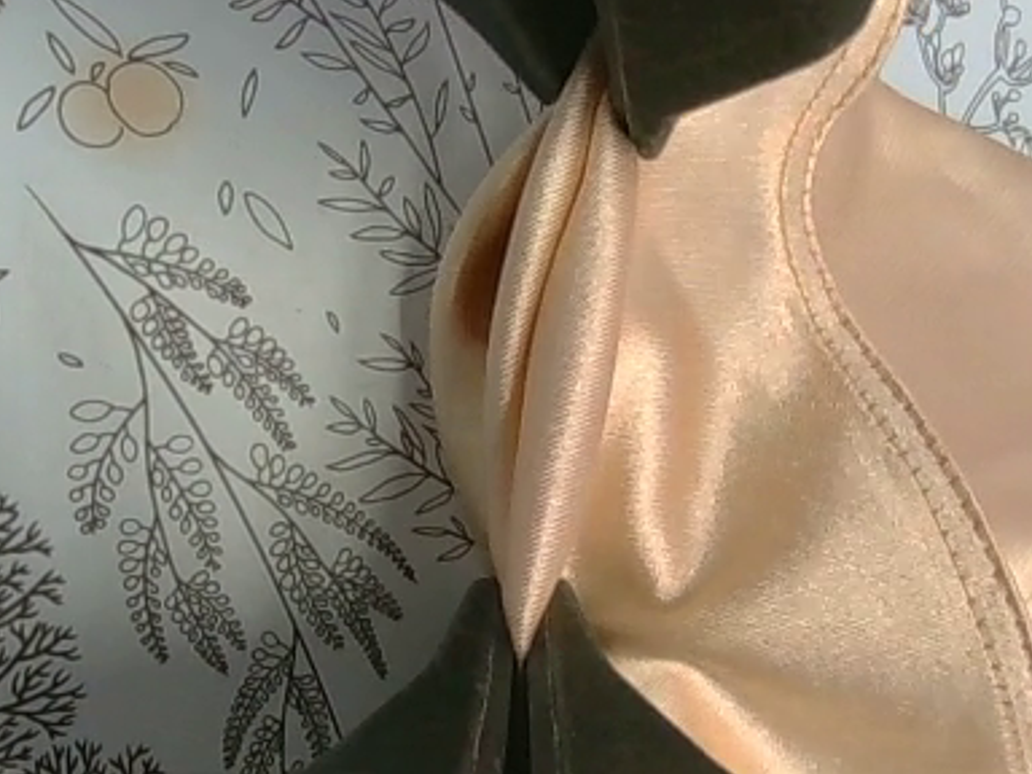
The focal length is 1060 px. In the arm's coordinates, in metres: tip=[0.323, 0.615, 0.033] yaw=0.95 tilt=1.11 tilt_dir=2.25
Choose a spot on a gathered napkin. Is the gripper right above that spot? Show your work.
Gathered napkin: at (912, 458)
Going straight down, the gripper lands at: (502, 606)
Gap right in the picture: about 0.042 m
Gap up in the picture: about 0.019 m
Picture right, in the arm's axes = (cos(yaw), sin(yaw)) = (cos(0.95), sin(0.95)) = (0.582, 0.813)
Picture up, in the arm's axes = (-sin(yaw), cos(yaw)) = (-0.813, 0.582)
Move = gap right * picture right + gap up * picture up = 0.042 * (0.582, 0.813) + 0.019 * (-0.813, 0.582) = (0.009, 0.045) m
Target = tip + move = (0.323, 0.615) + (0.009, 0.045) = (0.332, 0.660) m
Length of the move = sqrt(0.009^2 + 0.045^2) = 0.046 m
Lined up (within 0.02 m)? 0.046 >= 0.02, so no
